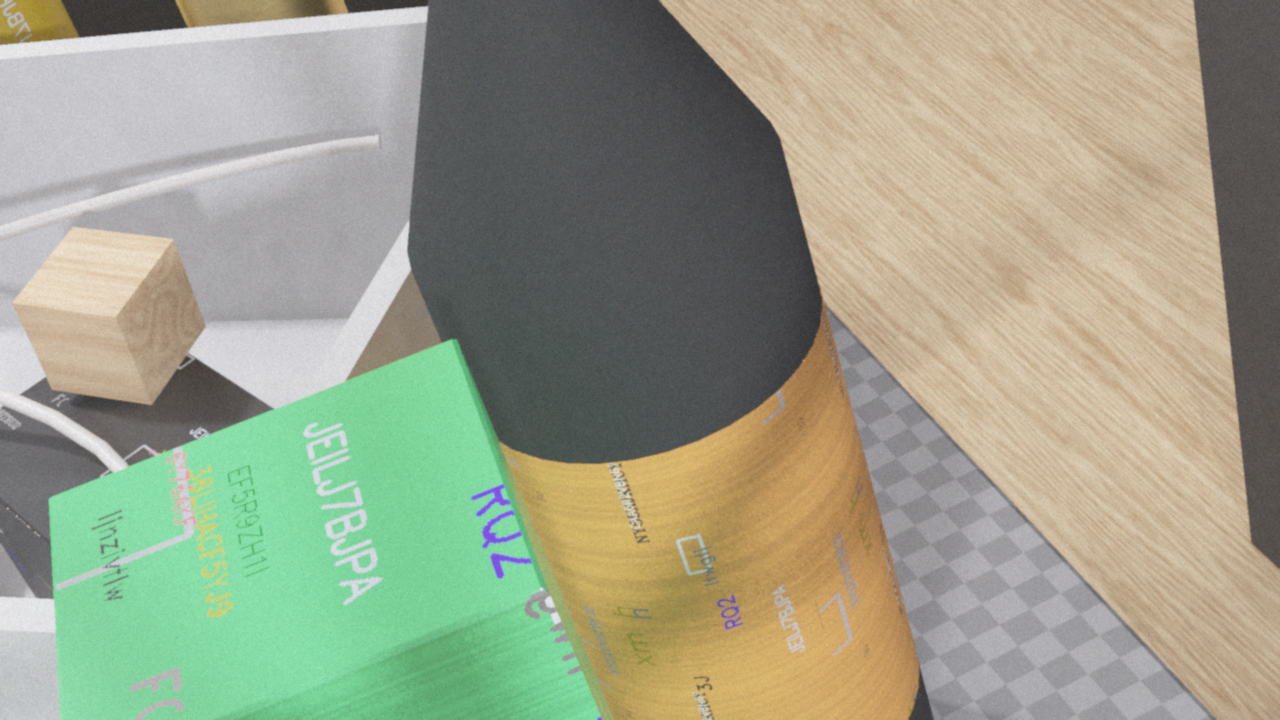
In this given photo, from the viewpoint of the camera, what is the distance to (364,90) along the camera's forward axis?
63.7 cm

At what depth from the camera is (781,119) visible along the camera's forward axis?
6.192ft

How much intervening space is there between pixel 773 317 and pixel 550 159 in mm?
56

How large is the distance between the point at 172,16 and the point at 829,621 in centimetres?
82.3

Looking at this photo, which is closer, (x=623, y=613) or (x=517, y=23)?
(x=517, y=23)

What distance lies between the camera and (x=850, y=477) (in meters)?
0.412

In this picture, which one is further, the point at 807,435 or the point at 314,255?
the point at 314,255

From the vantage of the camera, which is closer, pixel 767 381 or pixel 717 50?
pixel 767 381

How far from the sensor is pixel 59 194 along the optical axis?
2.332ft

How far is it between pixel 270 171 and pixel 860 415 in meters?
0.221

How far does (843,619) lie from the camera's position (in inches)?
16.54

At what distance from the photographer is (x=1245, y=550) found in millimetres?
1321

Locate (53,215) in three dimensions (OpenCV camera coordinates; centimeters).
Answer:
(-18.1, -4.5, 61.3)

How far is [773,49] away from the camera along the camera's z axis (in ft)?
6.538

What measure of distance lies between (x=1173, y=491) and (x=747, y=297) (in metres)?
1.077

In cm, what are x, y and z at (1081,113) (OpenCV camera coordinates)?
(39.3, -21.9, 176.3)

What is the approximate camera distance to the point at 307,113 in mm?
650

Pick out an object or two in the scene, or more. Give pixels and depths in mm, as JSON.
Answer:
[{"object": "block", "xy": [111, 314], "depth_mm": 545}]
